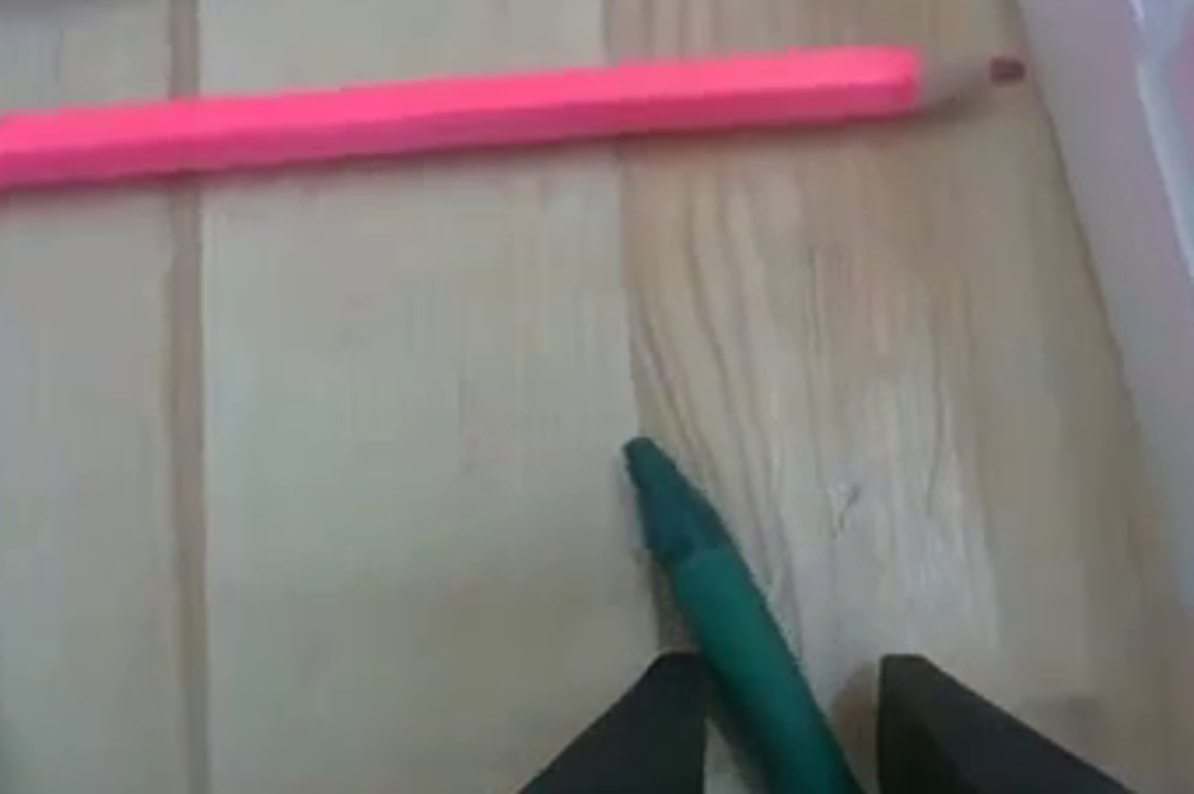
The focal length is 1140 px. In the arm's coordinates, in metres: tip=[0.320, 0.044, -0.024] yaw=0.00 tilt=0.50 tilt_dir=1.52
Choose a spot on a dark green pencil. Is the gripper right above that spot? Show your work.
Dark green pencil: at (730, 617)
Where the gripper would land: (788, 709)
Offset right in the picture ≈ -0.007 m
Offset up in the picture ≈ 0.008 m
Picture right, in the arm's axes = (cos(yaw), sin(yaw)) = (cos(0.00), sin(0.00)) = (1.000, 0.000)
Picture up, in the arm's axes = (-sin(yaw), cos(yaw)) = (0.000, 1.000)
Move = offset right · picture right + offset up · picture up = -0.007 · (1.000, 0.000) + 0.008 · (0.000, 1.000) = (-0.007, 0.008) m
Target = tip + move = (0.320, 0.044) + (-0.007, 0.008) = (0.313, 0.052) m
Length of the move = √((-0.007)² + 0.008²) = 0.011 m
Lined up (within 0.02 m)? 0.011 < 0.02, so yes
